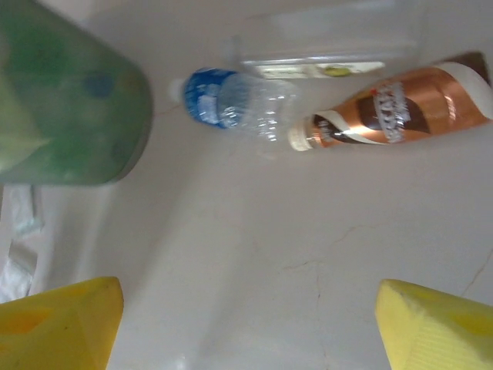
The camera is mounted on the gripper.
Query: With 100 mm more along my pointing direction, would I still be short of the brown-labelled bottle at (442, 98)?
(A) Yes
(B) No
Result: A
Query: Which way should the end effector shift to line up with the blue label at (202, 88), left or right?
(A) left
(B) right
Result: A
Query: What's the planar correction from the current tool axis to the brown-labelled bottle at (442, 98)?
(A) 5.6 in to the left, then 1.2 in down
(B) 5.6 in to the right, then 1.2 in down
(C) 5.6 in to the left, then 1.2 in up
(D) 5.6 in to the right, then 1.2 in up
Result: D
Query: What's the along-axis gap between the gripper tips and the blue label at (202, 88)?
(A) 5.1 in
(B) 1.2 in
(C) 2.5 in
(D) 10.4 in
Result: D
